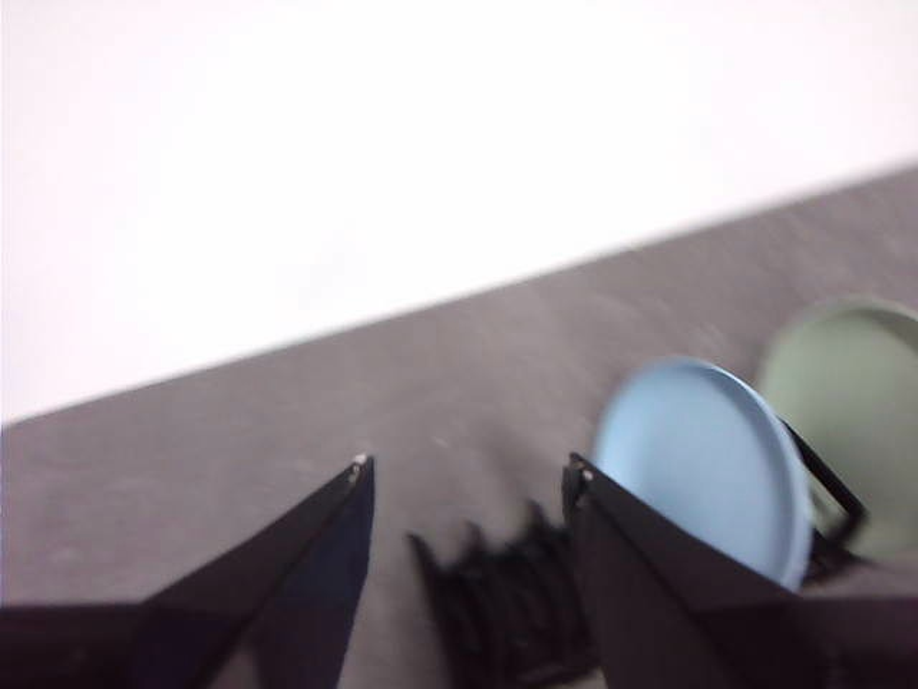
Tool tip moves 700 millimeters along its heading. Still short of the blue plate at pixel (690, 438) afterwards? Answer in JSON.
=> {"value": false}
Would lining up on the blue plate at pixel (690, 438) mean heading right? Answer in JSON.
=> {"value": true}
